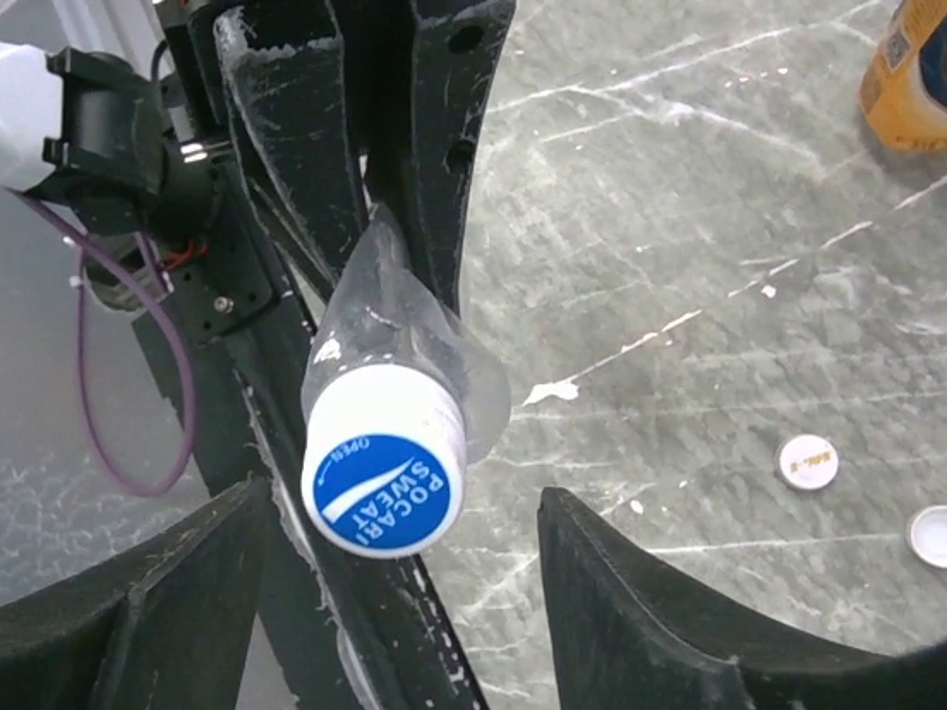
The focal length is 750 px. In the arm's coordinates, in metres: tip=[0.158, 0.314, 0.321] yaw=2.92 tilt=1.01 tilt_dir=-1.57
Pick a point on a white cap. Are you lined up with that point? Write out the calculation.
White cap: at (381, 487)
Going straight down, the gripper lands at: (399, 501)
Offset right in the image ~ 0.003 m
Offset up in the image ~ 0.003 m
Image right, in the arm's axes = (cos(yaw), sin(yaw)) = (cos(2.92), sin(2.92)) = (-0.976, 0.220)
Image up, in the arm's axes = (-sin(yaw), cos(yaw)) = (-0.220, -0.976)
Move = offset right * image right + offset up * image up = 0.003 * (-0.976, 0.220) + 0.003 * (-0.220, -0.976) = (-0.004, -0.002) m
Goal = tip + move = (0.158, 0.314) + (-0.004, -0.002) = (0.154, 0.312) m
Distance to move = sqrt((-0.004)**2 + (-0.002)**2) = 0.004 m
Lined up (within 0.02 m)? 0.004 < 0.02, so yes
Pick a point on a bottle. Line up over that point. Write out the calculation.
Bottle: at (407, 390)
Going straight down, the gripper lands at: (399, 501)
Offset right in the image ~ 0.007 m
Offset up in the image ~ 0.021 m
Image right, in the arm's axes = (cos(yaw), sin(yaw)) = (cos(2.92), sin(2.92)) = (-0.976, 0.220)
Image up, in the arm's axes = (-sin(yaw), cos(yaw)) = (-0.220, -0.976)
Move = offset right * image right + offset up * image up = 0.007 * (-0.976, 0.220) + 0.021 * (-0.220, -0.976) = (-0.011, -0.019) m
Goal = tip + move = (0.158, 0.314) + (-0.011, -0.019) = (0.147, 0.295) m
Distance to move = sqrt((-0.011)**2 + (-0.019)**2) = 0.022 m
Lined up before the move (within 0.02 m)? 0.022 >= 0.02, so no
